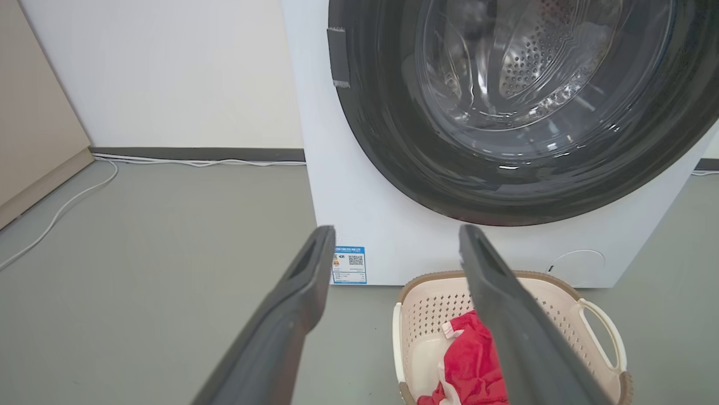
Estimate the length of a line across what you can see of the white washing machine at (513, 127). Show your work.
Real size: about 54.9 cm
Edges: (302, 127), (716, 127)
Apparent size = 716 - 302 = 414 px
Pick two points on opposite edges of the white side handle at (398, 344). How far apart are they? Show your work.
Real size: about 10.2 cm
Edges: (396, 305), (400, 382)
Apparent size = sqrt((400 - 396)^2 + (382 - 305)^2) = 77 px
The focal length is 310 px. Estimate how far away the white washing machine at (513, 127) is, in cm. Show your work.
Distance from the camera = focal length * real size / apparent size = 310 * 54.9 / 414 = 41.1 cm
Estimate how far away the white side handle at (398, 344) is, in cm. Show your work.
Distance from the camera = focal length * real size / apparent size = 310 * 10.2 / 77 = 41.1 cm
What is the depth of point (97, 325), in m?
0.590
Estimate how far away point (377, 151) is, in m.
0.434
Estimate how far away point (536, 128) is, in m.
0.472
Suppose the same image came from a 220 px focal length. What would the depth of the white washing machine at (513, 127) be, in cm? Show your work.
Distance from the camera = focal length * real size / apparent size = 220 * 54.9 / 414 = 29.2 cm
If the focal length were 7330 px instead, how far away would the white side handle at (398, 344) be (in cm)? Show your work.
Distance from the camera = focal length * real size / apparent size = 7330 * 10.2 / 77 = 971.0 cm
